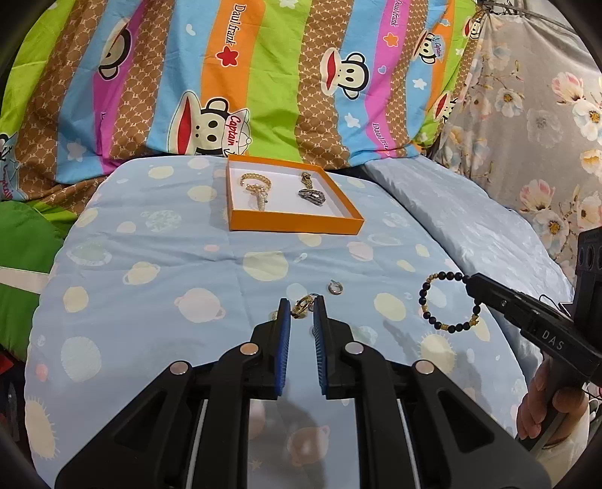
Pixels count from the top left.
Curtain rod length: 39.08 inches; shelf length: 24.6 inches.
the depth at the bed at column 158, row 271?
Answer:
9 inches.
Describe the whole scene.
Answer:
A light blue cloth printed with planets is spread out, with a shallow orange-edged box of jewellery on it and colourful cartoon-monkey fabric behind. A black gripper in front holds a small gold-coloured item. On the right, a hand grips a second black tool that holds a beaded bracelet.
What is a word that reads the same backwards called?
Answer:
It is called a palindrome.
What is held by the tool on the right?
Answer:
It is a bracelet of black and gold-coloured beads.
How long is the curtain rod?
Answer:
The curtain rod is 39.08 inches long.
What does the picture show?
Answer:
A black gripper holds a small gold-coloured piece of jewellery above a light blue planet-patterned cloth, with more jewellery around it.
